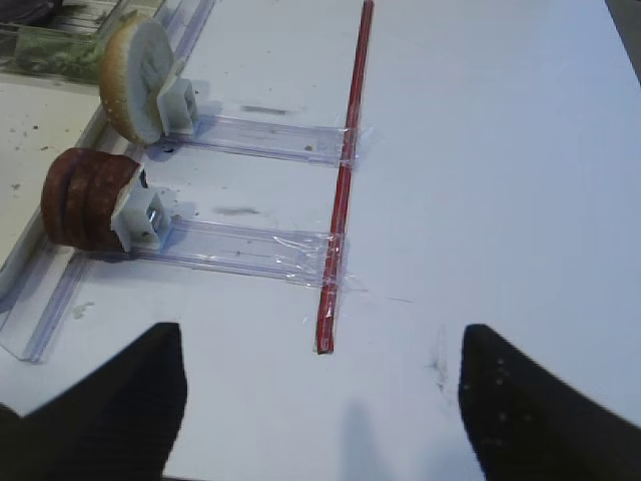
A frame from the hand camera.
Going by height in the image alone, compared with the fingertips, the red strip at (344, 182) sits higher.
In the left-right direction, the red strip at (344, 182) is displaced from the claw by 0.02 m to the right.
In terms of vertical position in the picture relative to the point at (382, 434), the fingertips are further up.
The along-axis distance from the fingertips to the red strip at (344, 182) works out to 0.27 m.
